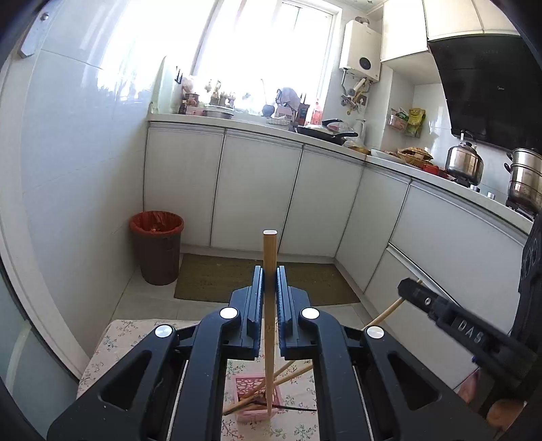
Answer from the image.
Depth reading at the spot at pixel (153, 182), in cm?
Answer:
Around 95.5 cm
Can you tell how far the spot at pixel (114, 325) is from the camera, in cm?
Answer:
Around 36.8 cm
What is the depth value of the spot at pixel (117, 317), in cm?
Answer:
Around 62.8 cm
